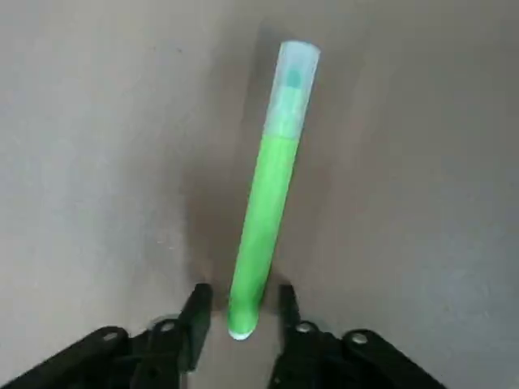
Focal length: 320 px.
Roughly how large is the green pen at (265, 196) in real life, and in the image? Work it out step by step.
Actual size ≈ 13.2 cm
Edges: (233, 337), (302, 42)
Size in pixels = sqrt((302 - 233)^2 + (337 - 42)^2) = 303 px
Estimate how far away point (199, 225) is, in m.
0.147
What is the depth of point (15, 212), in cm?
14.8
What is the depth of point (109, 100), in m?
0.132
